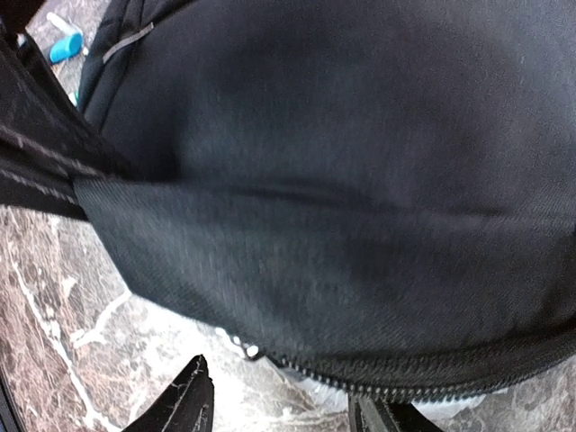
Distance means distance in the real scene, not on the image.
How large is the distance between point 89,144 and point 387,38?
0.297 feet

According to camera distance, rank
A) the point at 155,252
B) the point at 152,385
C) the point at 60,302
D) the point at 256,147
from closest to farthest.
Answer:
the point at 155,252 < the point at 256,147 < the point at 152,385 < the point at 60,302

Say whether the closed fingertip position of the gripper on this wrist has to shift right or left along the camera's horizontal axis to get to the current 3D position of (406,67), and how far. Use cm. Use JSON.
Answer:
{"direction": "right", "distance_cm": 3.7}

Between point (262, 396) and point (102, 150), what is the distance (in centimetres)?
12.6

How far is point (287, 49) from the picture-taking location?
0.292 feet

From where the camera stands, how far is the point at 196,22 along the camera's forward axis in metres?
0.10

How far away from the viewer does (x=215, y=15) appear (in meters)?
0.10

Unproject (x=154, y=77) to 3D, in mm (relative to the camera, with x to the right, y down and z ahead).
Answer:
(-50, -55, 107)

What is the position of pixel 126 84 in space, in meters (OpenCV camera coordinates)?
(-0.067, -0.058, 0.114)

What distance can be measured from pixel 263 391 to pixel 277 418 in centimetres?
1.6

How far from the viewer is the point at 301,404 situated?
127mm

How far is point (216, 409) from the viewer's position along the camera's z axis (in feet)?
0.44

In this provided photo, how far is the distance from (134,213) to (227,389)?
0.376 ft

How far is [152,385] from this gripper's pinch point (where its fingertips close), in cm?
9.5

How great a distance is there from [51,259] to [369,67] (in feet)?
0.73

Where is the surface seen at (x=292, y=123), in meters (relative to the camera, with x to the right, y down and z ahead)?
(0.003, -0.025, 0.081)

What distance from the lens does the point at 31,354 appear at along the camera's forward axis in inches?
6.39

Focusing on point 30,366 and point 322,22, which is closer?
point 322,22

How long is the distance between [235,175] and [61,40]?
0.30 meters

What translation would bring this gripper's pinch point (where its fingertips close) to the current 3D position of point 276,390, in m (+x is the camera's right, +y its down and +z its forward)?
(-0.002, 0.031, 0.037)

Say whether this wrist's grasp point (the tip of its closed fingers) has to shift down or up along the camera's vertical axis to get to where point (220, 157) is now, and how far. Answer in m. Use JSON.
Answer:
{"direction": "up", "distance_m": 0.069}

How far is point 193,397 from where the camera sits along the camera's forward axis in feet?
0.24

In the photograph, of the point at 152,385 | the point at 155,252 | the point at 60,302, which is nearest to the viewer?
the point at 155,252

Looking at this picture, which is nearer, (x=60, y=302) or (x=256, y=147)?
(x=256, y=147)

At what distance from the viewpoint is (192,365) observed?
0.08 m

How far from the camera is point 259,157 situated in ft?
0.27

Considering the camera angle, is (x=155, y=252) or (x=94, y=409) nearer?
(x=155, y=252)
